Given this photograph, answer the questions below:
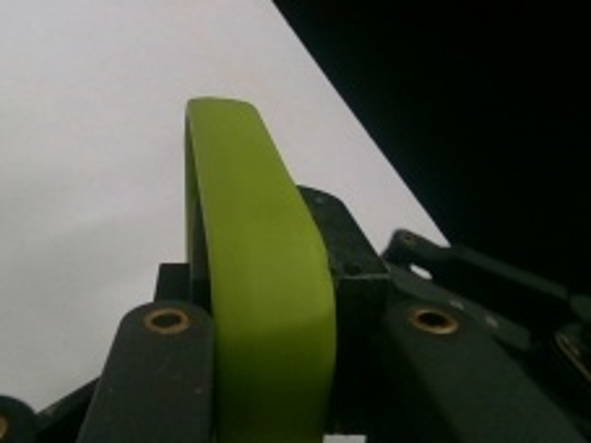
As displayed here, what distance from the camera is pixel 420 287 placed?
0.180 metres

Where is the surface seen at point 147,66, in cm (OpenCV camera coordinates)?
(-9.0, -9.4, 33.4)

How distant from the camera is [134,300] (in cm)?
24.2

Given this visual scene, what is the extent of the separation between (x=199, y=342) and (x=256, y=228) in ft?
0.068

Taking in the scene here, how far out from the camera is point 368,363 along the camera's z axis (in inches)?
3.25

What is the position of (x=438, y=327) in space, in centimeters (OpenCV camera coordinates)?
(1.8, 1.4, 7.8)

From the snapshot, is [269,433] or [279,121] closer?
[269,433]

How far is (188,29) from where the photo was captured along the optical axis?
38.8 centimetres

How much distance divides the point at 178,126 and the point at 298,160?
0.105 metres

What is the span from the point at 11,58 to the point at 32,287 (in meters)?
0.122

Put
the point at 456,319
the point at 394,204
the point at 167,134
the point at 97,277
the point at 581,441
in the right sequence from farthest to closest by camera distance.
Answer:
the point at 394,204, the point at 167,134, the point at 97,277, the point at 456,319, the point at 581,441

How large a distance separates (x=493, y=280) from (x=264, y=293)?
0.435 feet

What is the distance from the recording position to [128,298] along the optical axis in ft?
0.793

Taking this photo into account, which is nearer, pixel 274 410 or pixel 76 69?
pixel 274 410

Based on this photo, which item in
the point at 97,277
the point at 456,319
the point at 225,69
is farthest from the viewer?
the point at 225,69

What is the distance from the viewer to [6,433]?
56 mm

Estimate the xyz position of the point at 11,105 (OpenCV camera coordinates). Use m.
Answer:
(-0.131, -0.054, 0.245)

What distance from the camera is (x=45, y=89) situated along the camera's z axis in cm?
26.5

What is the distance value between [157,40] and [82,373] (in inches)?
9.04

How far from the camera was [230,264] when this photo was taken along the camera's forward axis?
78 mm

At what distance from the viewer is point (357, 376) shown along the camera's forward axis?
0.085 m

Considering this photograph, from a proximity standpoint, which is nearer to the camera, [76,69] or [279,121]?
[76,69]
